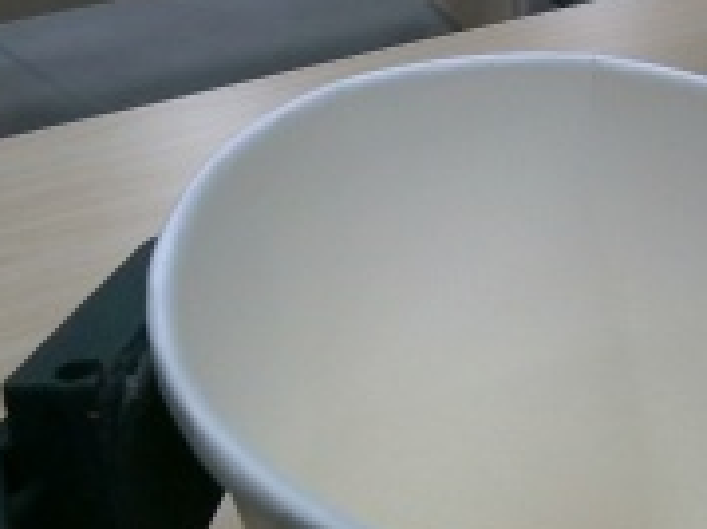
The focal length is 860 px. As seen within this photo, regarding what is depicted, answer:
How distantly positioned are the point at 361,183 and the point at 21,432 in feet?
0.13

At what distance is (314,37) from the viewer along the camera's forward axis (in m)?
2.14

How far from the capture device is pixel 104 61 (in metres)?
2.15

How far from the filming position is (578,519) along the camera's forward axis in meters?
0.12

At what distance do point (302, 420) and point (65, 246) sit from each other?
25.7 centimetres

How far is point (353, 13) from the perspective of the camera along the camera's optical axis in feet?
7.35

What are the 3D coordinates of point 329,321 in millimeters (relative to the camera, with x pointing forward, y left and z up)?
(96, 2, -6)

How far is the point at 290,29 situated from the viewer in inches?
86.01

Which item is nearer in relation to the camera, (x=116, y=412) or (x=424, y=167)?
(x=116, y=412)

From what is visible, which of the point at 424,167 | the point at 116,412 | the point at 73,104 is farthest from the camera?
the point at 73,104

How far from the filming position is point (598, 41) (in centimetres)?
41.4

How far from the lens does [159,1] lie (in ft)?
8.07

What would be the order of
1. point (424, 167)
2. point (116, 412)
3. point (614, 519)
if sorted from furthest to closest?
point (614, 519) → point (424, 167) → point (116, 412)

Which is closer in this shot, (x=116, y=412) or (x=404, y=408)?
(x=116, y=412)

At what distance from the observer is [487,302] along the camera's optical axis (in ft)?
0.34

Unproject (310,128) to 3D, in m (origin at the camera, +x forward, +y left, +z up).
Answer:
(0.087, 0.004, 0.014)

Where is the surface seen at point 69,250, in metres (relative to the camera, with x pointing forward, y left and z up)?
(0.331, 0.102, 0.006)

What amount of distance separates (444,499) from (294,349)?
0.04 metres

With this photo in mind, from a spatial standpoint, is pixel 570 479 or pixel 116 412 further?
pixel 570 479

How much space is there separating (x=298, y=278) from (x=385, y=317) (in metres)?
0.01

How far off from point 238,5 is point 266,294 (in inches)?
94.38

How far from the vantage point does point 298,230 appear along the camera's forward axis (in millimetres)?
89

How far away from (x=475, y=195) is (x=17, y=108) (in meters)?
2.05
